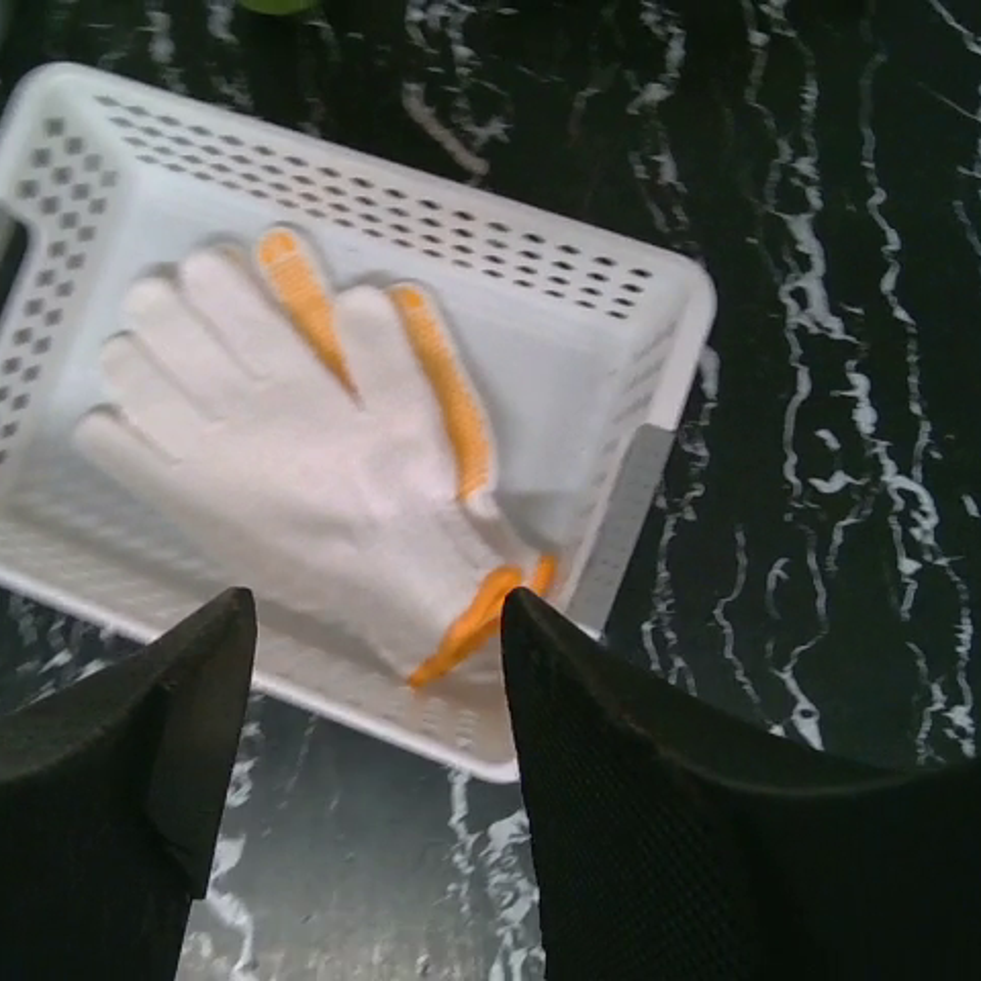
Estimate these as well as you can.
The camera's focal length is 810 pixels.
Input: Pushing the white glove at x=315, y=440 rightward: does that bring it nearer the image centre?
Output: Yes.
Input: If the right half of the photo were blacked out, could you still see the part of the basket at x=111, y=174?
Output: Yes.
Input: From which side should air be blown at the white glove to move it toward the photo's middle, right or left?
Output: Left.
